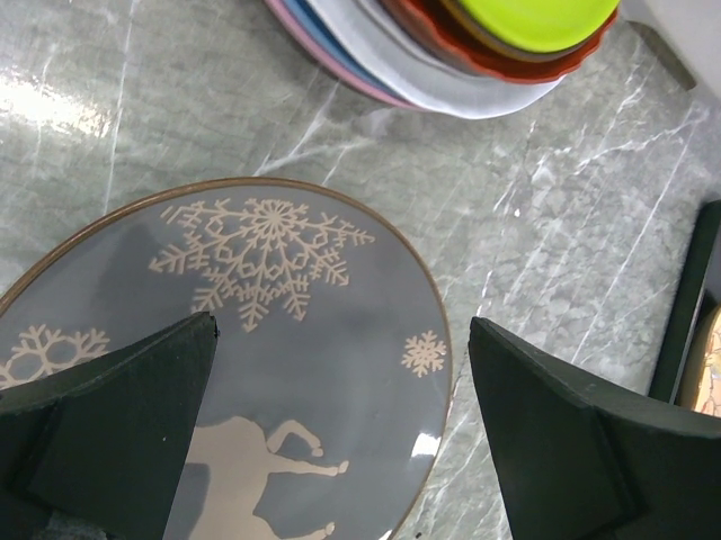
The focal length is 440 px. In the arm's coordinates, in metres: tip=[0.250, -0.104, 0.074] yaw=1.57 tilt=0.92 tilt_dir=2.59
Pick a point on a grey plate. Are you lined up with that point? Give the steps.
Grey plate: at (304, 371)
Going straight down, the gripper lands at: (276, 299)
Error right in the picture ≈ 0.015 m
Error up in the picture ≈ -0.038 m
Picture right, in the arm's axes = (cos(yaw), sin(yaw)) = (cos(1.57), sin(1.57)) = (0.001, 1.000)
Picture up, in the arm's axes = (-sin(yaw), cos(yaw)) = (-1.000, 0.001)
Move = error right · picture right + error up · picture up = 0.015 · (0.001, 1.000) + (-0.038) · (-1.000, 0.001) = (0.038, 0.015) m
Target = tip + move = (0.250, -0.104) + (0.038, 0.015) = (0.288, -0.089) m
Distance to move = √(0.038² + 0.015²) = 0.041 m
Lined up (within 0.02 m)? 0.041 ≥ 0.02, so no
